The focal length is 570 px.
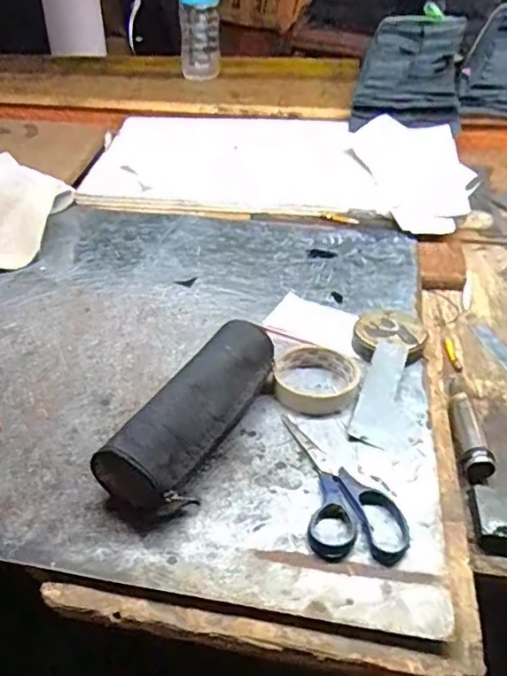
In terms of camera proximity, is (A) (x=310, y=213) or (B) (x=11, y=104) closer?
(A) (x=310, y=213)

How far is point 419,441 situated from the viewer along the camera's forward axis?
53.8 centimetres

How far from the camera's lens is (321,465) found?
1.664ft

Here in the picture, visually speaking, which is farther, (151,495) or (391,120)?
(391,120)

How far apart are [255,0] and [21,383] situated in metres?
2.38

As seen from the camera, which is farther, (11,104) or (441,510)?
(11,104)

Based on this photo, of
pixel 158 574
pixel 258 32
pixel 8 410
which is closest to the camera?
pixel 158 574

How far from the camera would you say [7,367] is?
60.8cm

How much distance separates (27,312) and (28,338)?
0.06 metres

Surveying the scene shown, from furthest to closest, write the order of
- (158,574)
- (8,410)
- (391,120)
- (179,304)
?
1. (391,120)
2. (179,304)
3. (8,410)
4. (158,574)

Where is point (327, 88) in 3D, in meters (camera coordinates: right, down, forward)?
(0.134, -0.469, 1.212)

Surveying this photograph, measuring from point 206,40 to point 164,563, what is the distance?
1097mm

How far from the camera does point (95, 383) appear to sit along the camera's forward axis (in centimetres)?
59.5

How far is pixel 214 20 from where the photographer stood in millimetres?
1188

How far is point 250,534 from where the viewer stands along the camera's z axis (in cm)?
44.4

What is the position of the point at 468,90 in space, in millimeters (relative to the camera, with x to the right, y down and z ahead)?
(353, -404, 1089)

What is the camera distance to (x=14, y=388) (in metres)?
0.58

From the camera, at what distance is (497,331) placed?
29.22 inches

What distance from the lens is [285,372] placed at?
61.3 cm

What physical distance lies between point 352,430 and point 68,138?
828 mm

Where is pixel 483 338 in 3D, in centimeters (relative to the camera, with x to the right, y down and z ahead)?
(27.2, 0.6, 73.1)

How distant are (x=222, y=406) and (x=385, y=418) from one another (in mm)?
166

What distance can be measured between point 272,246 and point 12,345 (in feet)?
1.26
